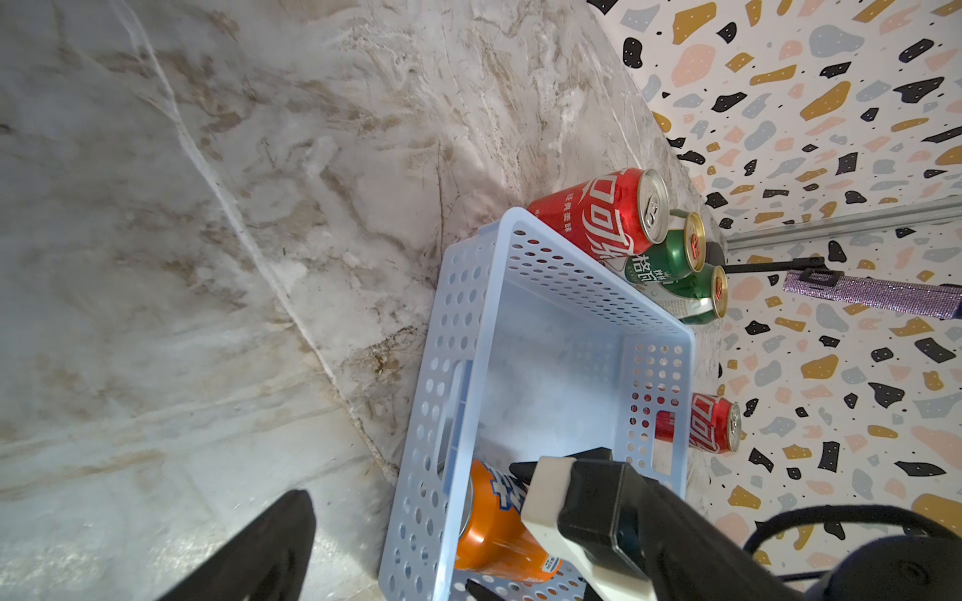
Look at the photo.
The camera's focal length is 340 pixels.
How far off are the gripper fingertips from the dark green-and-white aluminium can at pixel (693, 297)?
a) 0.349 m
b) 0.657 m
a

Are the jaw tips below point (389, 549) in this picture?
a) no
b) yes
a

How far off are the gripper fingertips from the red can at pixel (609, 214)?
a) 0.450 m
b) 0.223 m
b

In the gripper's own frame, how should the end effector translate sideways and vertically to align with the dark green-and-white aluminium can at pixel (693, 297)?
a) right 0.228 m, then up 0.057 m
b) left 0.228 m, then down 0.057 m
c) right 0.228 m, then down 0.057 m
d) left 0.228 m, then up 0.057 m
c

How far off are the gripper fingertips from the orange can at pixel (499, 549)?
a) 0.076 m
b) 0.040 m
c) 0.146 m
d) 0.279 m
c

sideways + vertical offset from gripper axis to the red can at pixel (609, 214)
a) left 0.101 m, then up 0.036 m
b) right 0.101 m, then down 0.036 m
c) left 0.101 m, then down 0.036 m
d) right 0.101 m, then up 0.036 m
d

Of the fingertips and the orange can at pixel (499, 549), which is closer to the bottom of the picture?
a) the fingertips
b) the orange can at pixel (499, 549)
b

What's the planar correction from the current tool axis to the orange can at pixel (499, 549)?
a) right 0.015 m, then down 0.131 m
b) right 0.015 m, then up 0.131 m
a

